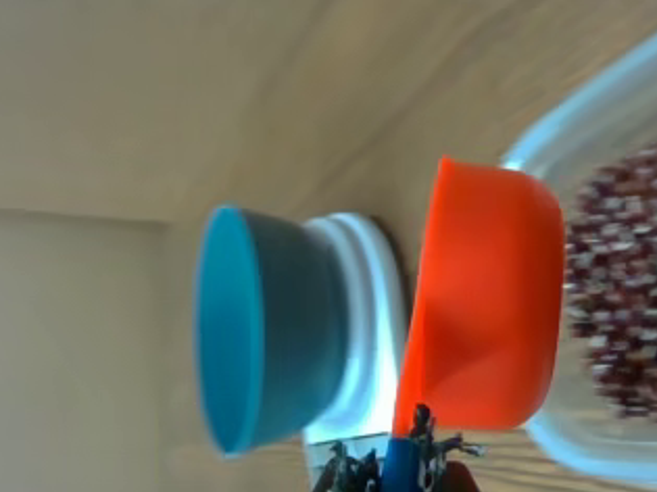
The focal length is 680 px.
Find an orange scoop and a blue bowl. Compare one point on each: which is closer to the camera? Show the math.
Orange scoop: pixel (482, 334), depth ~ 13.1 cm
Blue bowl: pixel (270, 324), depth ~ 38.6 cm
Compare the depths: 13.1 < 38.6
Closer: orange scoop
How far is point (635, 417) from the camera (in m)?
0.220
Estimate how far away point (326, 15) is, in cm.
58.8
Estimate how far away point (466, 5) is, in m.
0.403
